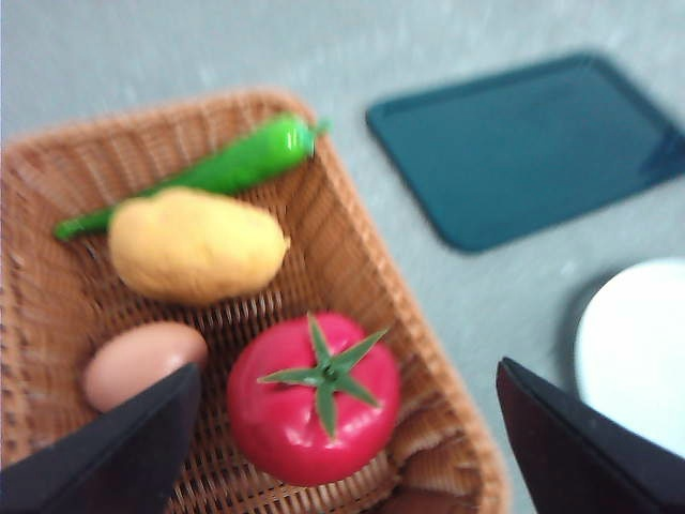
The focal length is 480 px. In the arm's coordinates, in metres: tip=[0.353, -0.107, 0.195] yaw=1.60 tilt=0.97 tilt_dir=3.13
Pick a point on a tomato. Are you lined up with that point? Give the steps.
Tomato: pixel (314, 398)
Where the gripper would land if it went straight down: (341, 465)
Gap right in the image ≈ -0.012 m
Gap up in the image ≈ 0.023 m
Image right, in the arm's axes = (cos(yaw), sin(yaw)) = (cos(1.60), sin(1.60)) = (-0.029, 1.000)
Image up, in the arm's axes = (-sin(yaw), cos(yaw)) = (-1.000, -0.029)
Move = gap right · image right + gap up · image up = -0.012 · (-0.029, 1.000) + 0.023 · (-1.000, -0.029) = (-0.023, -0.013) m
New position = tip + move = (0.353, -0.107) + (-0.023, -0.013) = (0.330, -0.120) m
Distance to move = √((-0.023)² + (-0.013)²) = 0.026 m
Lined up (within 0.02 m)? 0.026 ≥ 0.02, so no
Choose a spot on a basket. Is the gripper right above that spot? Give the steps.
Basket: pixel (353, 246)
Where the gripper would land if it went straight down: (341, 465)
Gap right in the image ≈ 0.006 m
Gap up in the image ≈ 0.118 m
Image right, in the arm's axes = (cos(yaw), sin(yaw)) = (cos(1.60), sin(1.60)) = (-0.029, 1.000)
Image up, in the arm's axes = (-sin(yaw), cos(yaw)) = (-1.000, -0.029)
Move = gap right · image right + gap up · image up = 0.006 · (-0.029, 1.000) + 0.118 · (-1.000, -0.029) = (-0.118, 0.003) m
New position = tip + move = (0.353, -0.107) + (-0.118, 0.003) = (0.235, -0.104) m
Distance to move = √((-0.118)² + 0.003²) = 0.118 m
Lined up (within 0.02 m)? 0.118 ≥ 0.02, so no
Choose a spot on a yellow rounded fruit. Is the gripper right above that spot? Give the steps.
Yellow rounded fruit: pixel (193, 244)
Where the gripper would land if it went straight down: (341, 465)
Gap right in the image ≈ -0.078 m
Gap up in the image ≈ 0.106 m
Image right, in the arm's axes = (cos(yaw), sin(yaw)) = (cos(1.60), sin(1.60)) = (-0.029, 1.000)
Image up, in the arm's axes = (-sin(yaw), cos(yaw)) = (-1.000, -0.029)
Move = gap right · image right + gap up · image up = -0.078 · (-0.029, 1.000) + 0.106 · (-1.000, -0.029) = (-0.104, -0.081) m
New position = tip + move = (0.353, -0.107) + (-0.104, -0.081) = (0.249, -0.188) m
Distance to move = √((-0.104)² + (-0.081)²) = 0.132 m
Lined up (within 0.02 m)? 0.132 ≥ 0.02, so no
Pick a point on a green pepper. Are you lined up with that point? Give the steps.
Green pepper: pixel (230, 166)
Where the gripper would land if it went straight down: (341, 465)
Gap right in the image ≈ -0.069 m
Gap up in the image ≈ 0.173 m
Image right, in the arm's axes = (cos(yaw), sin(yaw)) = (cos(1.60), sin(1.60)) = (-0.029, 1.000)
Image up, in the arm's axes = (-sin(yaw), cos(yaw)) = (-1.000, -0.029)
Move = gap right · image right + gap up · image up = -0.069 · (-0.029, 1.000) + 0.173 · (-1.000, -0.029) = (-0.171, -0.074) m
New position = tip + move = (0.353, -0.107) + (-0.171, -0.074) = (0.182, -0.181) m
Distance to move = √((-0.171)² + (-0.074)²) = 0.186 m
Lined up (within 0.02 m)? 0.186 ≥ 0.02, so no
